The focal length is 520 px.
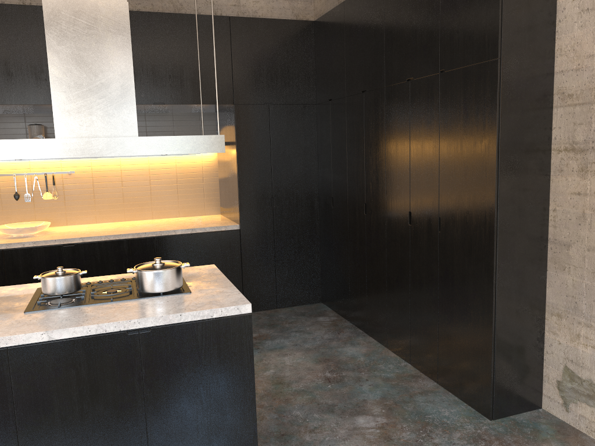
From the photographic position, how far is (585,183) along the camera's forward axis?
2.88m

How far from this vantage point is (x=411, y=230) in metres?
3.89

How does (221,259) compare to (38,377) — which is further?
(221,259)

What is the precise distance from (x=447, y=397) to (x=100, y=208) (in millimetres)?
4200

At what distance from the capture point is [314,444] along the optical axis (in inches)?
118

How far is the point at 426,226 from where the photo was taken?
369cm

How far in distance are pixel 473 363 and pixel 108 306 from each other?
2.25 metres

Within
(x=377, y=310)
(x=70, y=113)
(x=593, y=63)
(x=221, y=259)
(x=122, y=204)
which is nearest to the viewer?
(x=70, y=113)

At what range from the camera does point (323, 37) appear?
16.8 feet

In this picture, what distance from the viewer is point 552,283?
3.17 meters

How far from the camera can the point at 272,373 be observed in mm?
3982

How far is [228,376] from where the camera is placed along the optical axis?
2574mm

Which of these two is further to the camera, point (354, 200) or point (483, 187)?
point (354, 200)

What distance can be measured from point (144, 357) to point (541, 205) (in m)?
2.42

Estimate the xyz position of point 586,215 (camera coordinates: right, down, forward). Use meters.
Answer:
(1.63, -0.04, 2.90)

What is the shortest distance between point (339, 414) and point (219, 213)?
3.46 m

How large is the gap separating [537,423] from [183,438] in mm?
2130

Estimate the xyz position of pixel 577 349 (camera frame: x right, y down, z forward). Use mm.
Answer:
(1645, 742, 3023)

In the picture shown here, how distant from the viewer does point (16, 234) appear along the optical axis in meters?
5.06

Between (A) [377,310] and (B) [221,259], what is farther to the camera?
(B) [221,259]

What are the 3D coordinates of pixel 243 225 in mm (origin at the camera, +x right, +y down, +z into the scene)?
(-558, 27, 5346)

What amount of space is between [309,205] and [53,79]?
3.44m

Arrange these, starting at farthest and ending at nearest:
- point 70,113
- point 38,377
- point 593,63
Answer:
1. point 593,63
2. point 70,113
3. point 38,377
